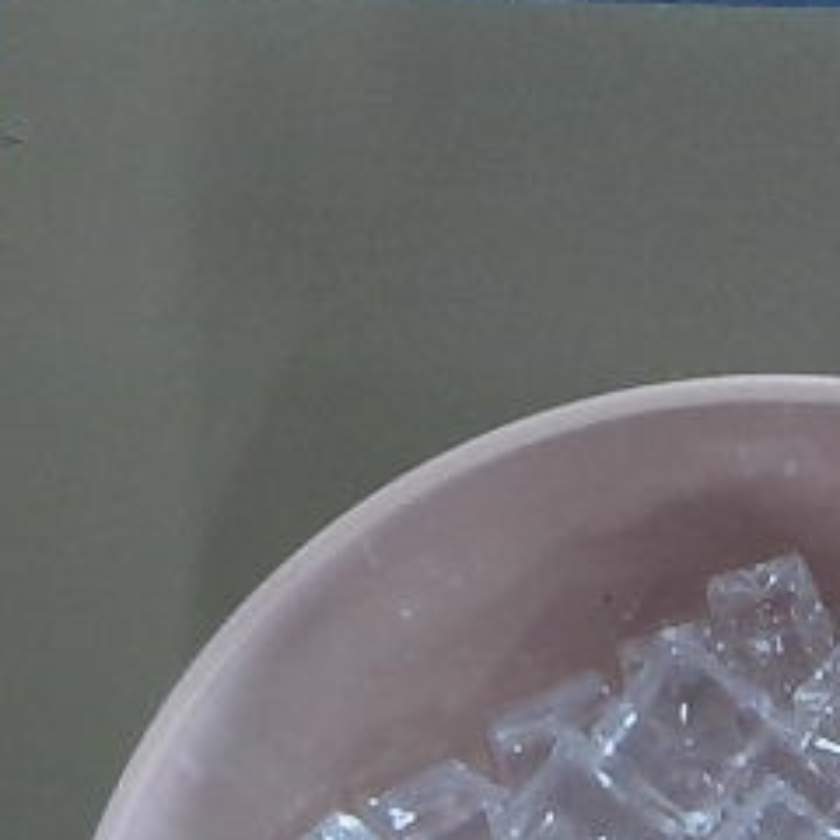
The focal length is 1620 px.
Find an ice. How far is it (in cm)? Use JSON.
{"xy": [768, 617], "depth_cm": 28.5}
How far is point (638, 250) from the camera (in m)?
0.323
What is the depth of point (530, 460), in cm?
23.0
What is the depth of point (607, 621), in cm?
29.7
